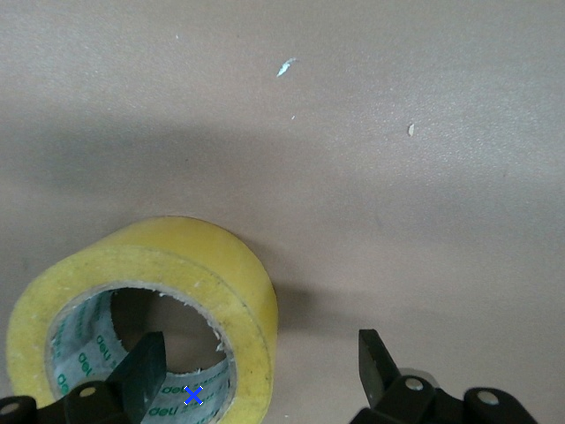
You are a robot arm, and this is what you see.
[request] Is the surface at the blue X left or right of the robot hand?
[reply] Left
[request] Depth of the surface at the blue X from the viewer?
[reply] 17.2 cm
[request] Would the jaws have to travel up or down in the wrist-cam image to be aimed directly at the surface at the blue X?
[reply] Down
